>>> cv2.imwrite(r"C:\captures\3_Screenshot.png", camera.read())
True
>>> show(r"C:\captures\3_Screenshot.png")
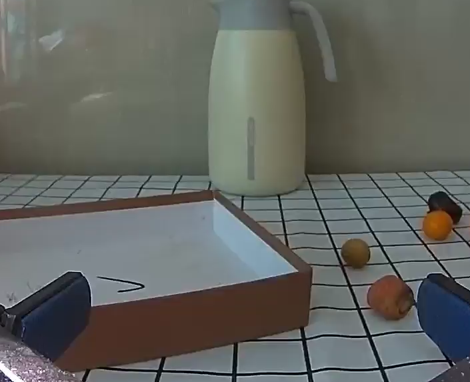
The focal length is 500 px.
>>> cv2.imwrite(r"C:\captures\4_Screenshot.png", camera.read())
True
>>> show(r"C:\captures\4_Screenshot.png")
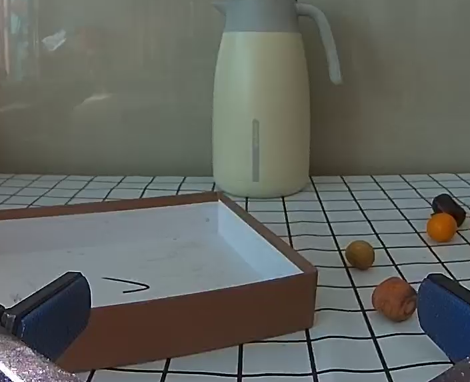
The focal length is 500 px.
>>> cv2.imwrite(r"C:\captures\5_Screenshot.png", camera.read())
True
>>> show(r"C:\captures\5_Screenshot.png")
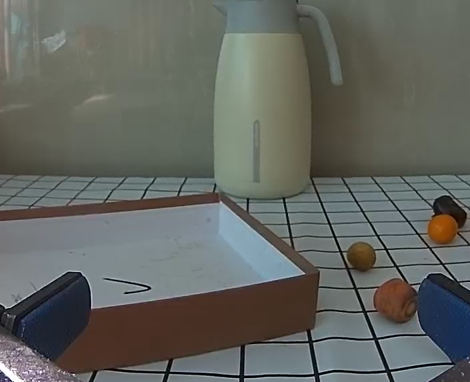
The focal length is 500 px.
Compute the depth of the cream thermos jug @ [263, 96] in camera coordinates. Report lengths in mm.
619 millimetres from the camera.

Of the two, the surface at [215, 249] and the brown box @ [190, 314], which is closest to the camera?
Closer: the brown box @ [190, 314]

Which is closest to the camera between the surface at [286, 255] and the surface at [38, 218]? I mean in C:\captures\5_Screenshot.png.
The nearer one is the surface at [286, 255].

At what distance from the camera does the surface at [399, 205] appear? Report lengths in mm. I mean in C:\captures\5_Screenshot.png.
616 millimetres.

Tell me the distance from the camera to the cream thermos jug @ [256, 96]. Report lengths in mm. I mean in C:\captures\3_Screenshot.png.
Somewhere near 618 millimetres.

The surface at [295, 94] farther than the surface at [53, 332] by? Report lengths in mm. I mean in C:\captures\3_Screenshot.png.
By about 524 millimetres.

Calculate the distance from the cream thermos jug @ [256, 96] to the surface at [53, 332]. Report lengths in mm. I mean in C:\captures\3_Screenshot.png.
About 530 millimetres.

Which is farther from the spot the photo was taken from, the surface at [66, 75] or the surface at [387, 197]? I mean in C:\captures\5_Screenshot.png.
The more distant is the surface at [66, 75].

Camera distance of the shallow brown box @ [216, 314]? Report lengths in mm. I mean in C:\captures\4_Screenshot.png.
It's 322 millimetres away.

